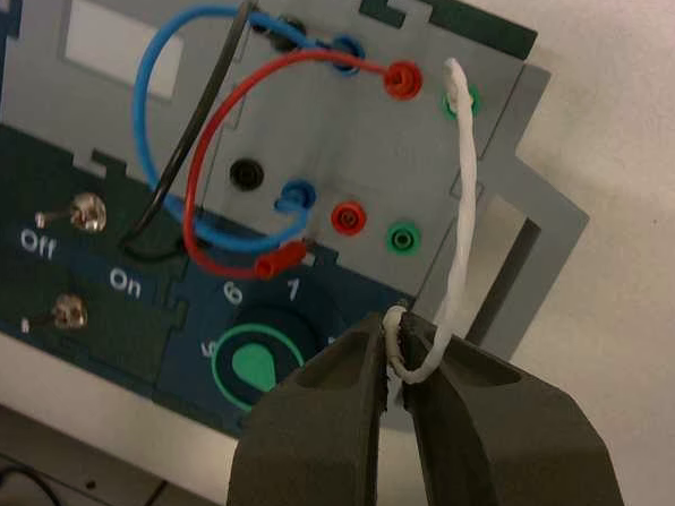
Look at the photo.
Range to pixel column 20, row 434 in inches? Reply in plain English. Somewhere near 22.0 inches.
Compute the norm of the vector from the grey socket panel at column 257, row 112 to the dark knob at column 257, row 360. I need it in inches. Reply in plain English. That's roughly 4.0 inches.
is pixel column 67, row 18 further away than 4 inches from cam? yes
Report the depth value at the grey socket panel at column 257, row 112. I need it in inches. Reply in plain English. Roughly 7.6 inches from the viewpoint.
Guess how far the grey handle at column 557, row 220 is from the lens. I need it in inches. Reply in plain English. Its depth is about 7.2 inches.
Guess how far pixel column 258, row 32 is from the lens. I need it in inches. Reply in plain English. 7.2 inches.
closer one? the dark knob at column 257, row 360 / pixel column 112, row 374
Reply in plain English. The dark knob at column 257, row 360 is closest.
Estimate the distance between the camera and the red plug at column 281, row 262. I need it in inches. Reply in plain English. It's about 6.7 inches away.
